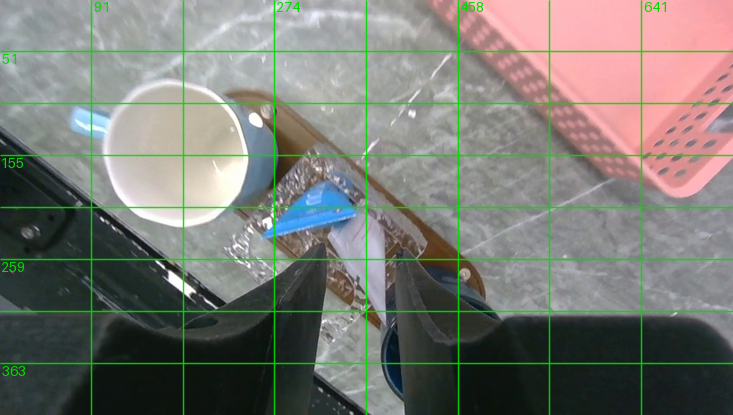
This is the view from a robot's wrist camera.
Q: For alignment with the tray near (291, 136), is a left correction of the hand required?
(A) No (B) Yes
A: B
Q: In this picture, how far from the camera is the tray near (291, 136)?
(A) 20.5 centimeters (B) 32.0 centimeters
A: B
